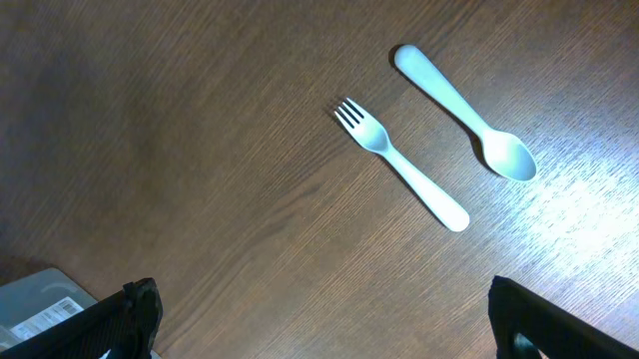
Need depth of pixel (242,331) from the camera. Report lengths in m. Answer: 0.339
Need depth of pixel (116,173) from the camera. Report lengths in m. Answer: 0.323
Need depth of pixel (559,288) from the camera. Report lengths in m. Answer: 0.304
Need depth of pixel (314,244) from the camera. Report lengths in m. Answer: 0.317
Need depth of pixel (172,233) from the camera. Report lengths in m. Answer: 0.328
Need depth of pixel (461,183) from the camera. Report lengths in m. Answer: 0.297
